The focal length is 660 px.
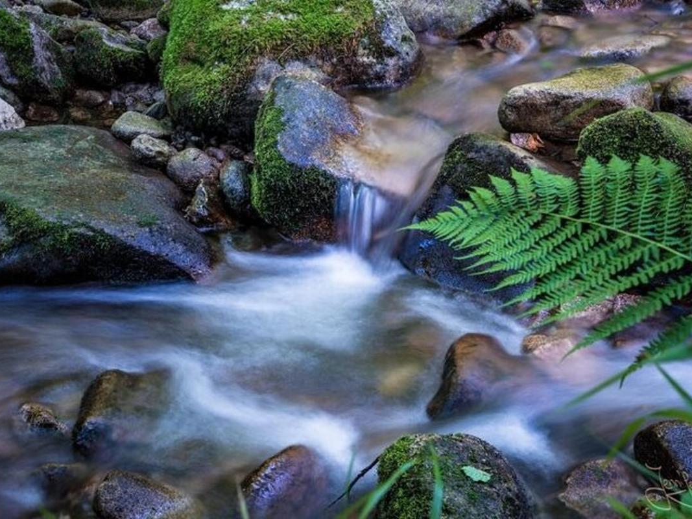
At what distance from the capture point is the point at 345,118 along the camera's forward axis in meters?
5.72

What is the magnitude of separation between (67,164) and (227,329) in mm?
2177

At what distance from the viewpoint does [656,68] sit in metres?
6.81

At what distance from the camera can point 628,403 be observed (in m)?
3.85

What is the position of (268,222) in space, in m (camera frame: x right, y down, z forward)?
(-0.64, -0.30, 5.46)

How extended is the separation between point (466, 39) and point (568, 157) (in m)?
2.92

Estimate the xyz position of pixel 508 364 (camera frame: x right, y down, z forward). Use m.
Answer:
(0.99, 0.64, 4.02)

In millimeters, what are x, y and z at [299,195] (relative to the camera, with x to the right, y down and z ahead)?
(-360, -500, 5185)

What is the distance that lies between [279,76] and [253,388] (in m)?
2.87

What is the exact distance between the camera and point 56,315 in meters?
4.64

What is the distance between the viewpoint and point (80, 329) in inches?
177

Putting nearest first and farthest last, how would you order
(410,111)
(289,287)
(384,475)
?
(384,475)
(289,287)
(410,111)

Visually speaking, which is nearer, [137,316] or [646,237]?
[646,237]

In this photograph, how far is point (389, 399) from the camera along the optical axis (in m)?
3.96

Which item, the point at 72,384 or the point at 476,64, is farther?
the point at 476,64

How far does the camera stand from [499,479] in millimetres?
2716

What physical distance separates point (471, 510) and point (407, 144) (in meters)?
3.89

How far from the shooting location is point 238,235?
5.55 metres

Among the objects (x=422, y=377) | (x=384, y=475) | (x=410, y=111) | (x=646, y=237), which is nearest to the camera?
(x=646, y=237)

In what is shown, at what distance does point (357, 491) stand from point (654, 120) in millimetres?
2974

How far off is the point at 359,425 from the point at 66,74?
218 inches

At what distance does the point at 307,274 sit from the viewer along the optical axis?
5.25m

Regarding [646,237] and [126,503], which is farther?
[126,503]
